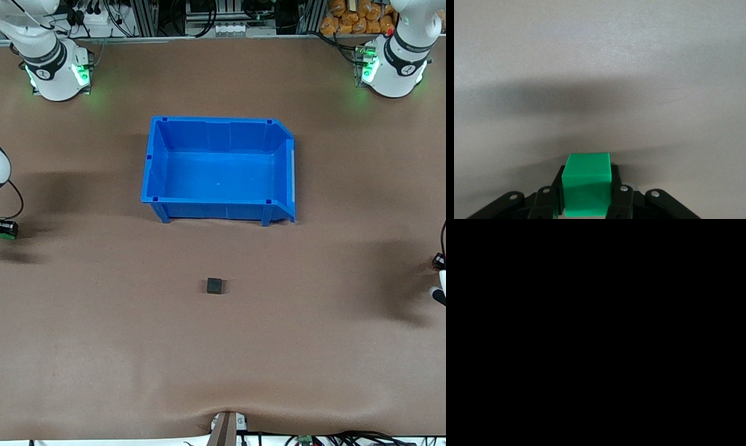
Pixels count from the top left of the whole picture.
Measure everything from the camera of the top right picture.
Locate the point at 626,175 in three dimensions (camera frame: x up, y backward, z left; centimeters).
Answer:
(-5.7, -15.5, -2.2)

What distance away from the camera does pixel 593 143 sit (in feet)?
0.483

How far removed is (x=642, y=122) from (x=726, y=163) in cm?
8.5

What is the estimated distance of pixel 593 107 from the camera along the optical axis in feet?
0.459

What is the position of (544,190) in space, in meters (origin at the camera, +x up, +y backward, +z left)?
(-0.053, -0.116, 0.038)

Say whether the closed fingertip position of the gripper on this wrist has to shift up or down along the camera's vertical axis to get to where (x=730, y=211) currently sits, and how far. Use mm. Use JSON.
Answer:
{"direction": "down", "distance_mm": 35}

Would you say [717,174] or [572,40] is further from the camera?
[717,174]

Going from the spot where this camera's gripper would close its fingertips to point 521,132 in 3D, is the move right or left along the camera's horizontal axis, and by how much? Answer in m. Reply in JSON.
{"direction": "left", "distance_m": 0.054}

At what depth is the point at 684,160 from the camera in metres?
0.151

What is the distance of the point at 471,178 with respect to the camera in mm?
154

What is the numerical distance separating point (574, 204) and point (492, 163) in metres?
0.083

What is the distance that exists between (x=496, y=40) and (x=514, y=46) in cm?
1.3

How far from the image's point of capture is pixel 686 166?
15.3cm

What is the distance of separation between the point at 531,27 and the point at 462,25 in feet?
0.162

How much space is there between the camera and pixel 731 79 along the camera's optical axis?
135 mm

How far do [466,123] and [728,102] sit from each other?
21.2 cm

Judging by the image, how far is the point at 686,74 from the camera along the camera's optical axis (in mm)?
134

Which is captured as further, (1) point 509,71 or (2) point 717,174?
(2) point 717,174

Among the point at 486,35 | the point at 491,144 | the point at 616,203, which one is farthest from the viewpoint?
the point at 491,144

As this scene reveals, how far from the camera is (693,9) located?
12.4cm

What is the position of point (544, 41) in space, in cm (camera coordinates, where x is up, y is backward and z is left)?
(5.0, -12.8, 4.2)

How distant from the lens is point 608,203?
0.123 m

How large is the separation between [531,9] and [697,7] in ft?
0.386

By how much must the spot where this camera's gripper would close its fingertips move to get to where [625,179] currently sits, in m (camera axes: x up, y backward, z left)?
(-0.002, 0.008, -0.033)

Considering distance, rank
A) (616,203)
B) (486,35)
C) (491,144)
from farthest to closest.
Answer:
1. (491,144)
2. (486,35)
3. (616,203)

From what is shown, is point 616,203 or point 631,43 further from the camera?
point 631,43

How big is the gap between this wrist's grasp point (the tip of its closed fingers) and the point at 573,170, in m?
0.043
